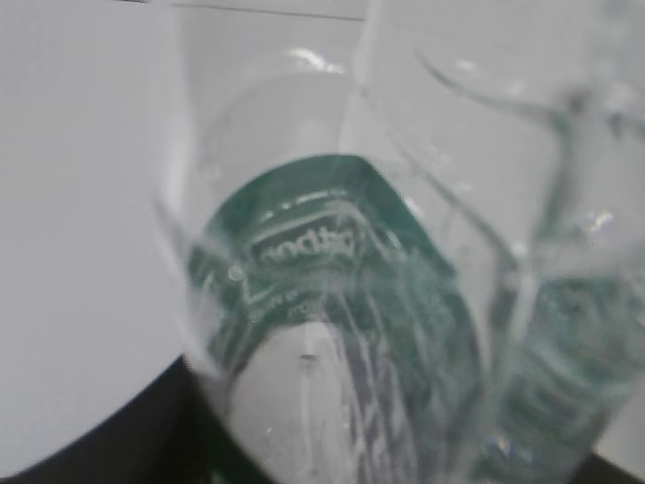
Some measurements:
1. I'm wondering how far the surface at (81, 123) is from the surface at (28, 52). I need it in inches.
2.6
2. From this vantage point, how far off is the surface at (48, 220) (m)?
0.249
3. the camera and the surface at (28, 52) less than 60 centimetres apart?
Yes.
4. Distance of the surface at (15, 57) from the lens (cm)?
29.6
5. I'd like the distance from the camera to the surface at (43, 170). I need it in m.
0.263
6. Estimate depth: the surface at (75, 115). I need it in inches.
11.1
